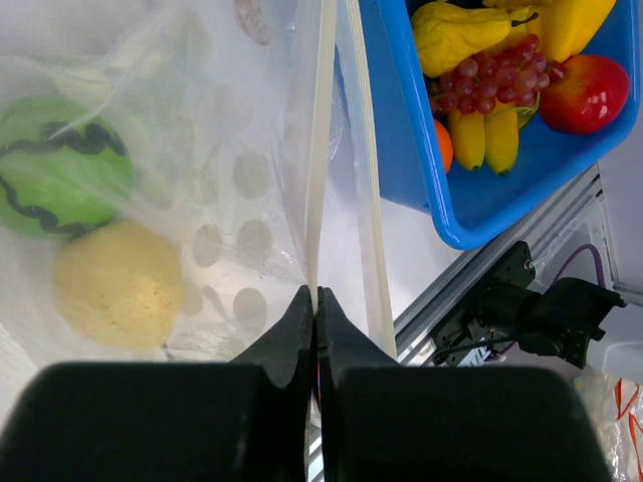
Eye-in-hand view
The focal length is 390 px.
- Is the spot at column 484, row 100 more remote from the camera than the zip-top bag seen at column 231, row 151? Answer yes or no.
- Yes
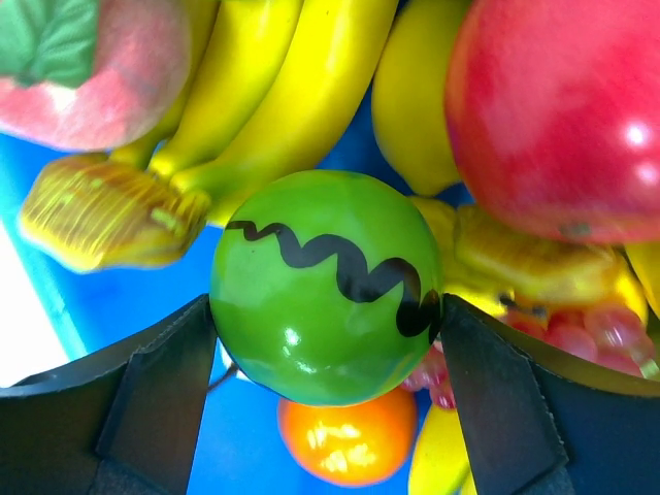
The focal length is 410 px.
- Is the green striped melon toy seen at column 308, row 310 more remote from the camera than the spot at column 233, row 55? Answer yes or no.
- No
